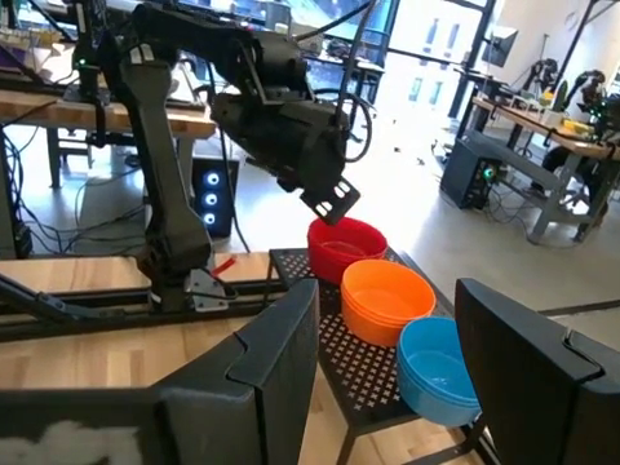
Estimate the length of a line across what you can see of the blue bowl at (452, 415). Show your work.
Real span ≈ 8.1 cm
Edge pixels: (398, 382), (469, 423)
Span in pixels = sqrt((469 - 398)^2 + (423 - 382)^2) = 82 px
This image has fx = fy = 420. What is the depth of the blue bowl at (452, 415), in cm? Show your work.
Depth = focal length * real span / span in pixels = 420 * 8.1 / 82 = 41.5 cm
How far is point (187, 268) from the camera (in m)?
0.621
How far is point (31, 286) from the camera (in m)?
0.634
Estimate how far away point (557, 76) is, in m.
3.885
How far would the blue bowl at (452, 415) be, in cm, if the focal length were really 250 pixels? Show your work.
Depth = focal length * real span / span in pixels = 250 * 8.1 / 82 = 24.7 cm
